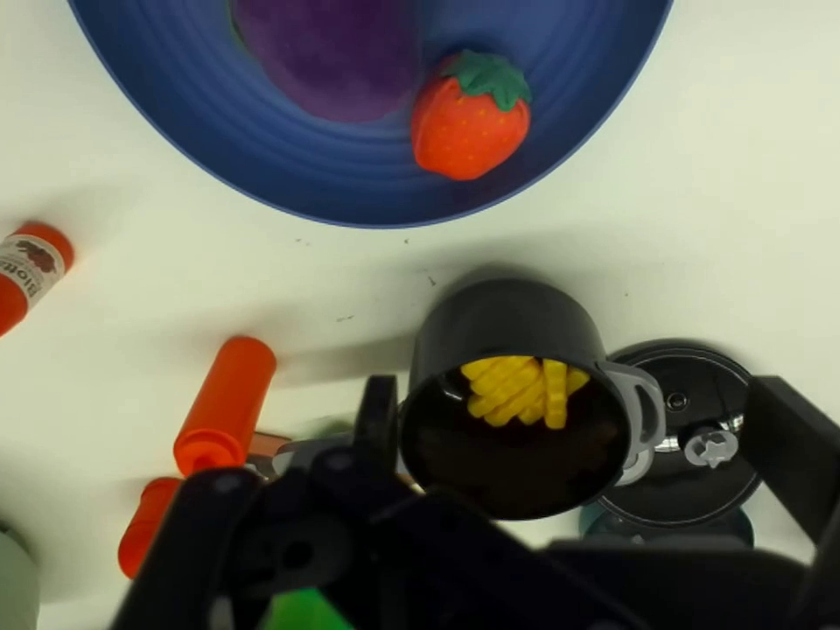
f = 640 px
1. The strawberry @ (472, 123): how wide?
a) 0.047 m b) 0.029 m
a
2. I want to know how far the black pot @ (506, 324) is from the partly cut-off eggplant @ (345, 62).
a) 0.048 m b) 0.249 m c) 0.144 m d) 0.083 m
c
